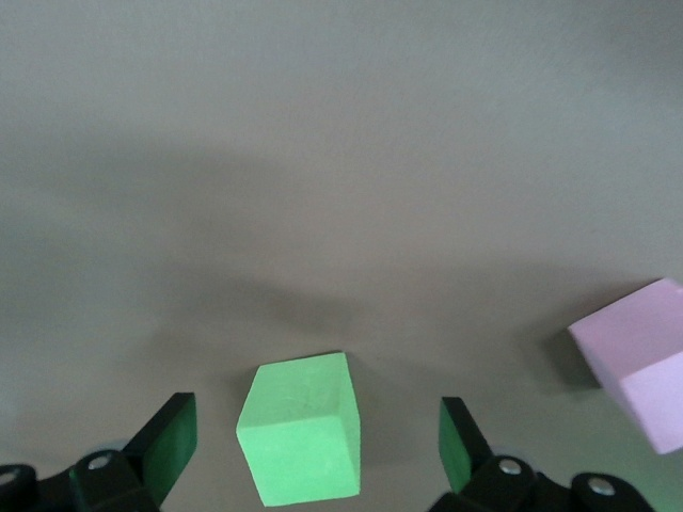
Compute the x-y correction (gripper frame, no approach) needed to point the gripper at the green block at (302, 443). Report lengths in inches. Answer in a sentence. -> The sideways and vertical offset from the gripper's axis to the green block at (302, 443) is 0.5 inches left and 1.5 inches down.
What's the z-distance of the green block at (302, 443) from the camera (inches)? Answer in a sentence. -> The green block at (302, 443) sits 8.5 inches from the camera.
